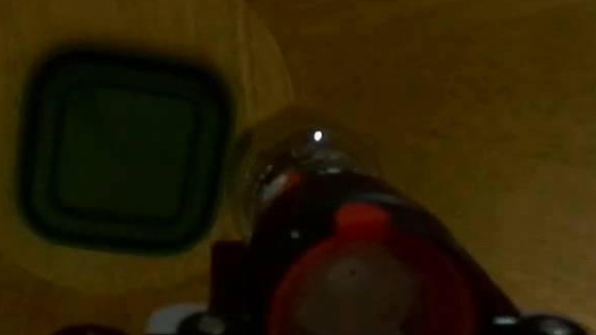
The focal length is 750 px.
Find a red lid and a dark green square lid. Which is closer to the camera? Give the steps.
Red lid: pixel (413, 321), depth ≈ 14.6 cm
Dark green square lid: pixel (126, 113), depth ≈ 32.3 cm
Depths: 14.6 < 32.3
Closer to the camera: red lid
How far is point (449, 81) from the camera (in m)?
0.262
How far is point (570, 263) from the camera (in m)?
0.237
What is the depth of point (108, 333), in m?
0.120
